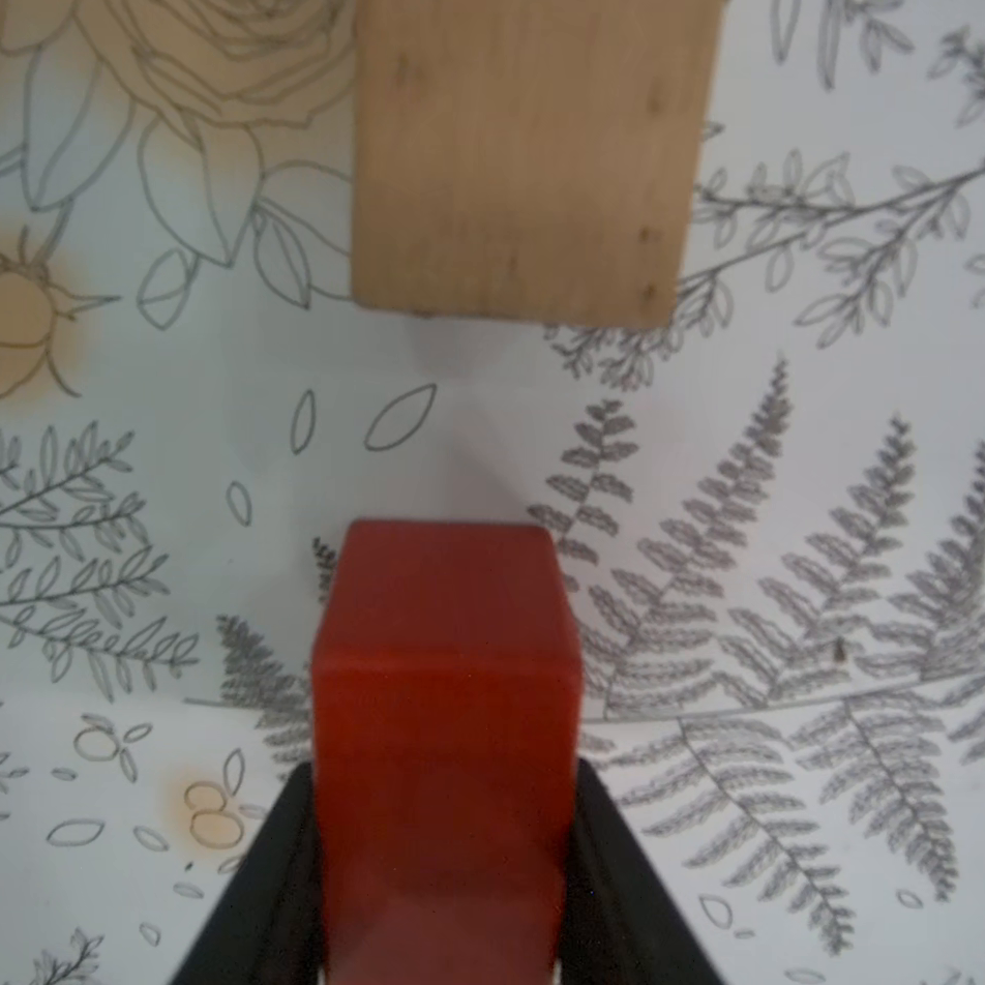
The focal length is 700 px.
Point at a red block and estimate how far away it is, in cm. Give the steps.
Position in the image: (444, 662)
Edges: (315, 771), (574, 771)
Apparent span = 574 - 315 = 259 px
Real span: about 2.9 cm
Distance from the camera = focal length * real span / apparent span = 700 * 2.9 / 259 = 7.8 cm
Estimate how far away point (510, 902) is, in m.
0.08
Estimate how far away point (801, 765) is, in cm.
11.1
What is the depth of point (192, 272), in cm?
9.1
